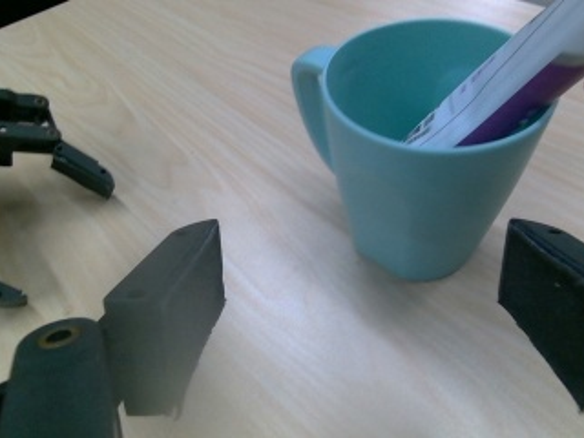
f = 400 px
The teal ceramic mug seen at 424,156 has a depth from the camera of 0.124 meters.
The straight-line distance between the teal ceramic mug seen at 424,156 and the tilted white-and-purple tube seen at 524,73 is 0.041 meters.
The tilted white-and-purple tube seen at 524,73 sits 0.120 meters from the camera.
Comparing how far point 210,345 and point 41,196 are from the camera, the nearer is point 210,345.
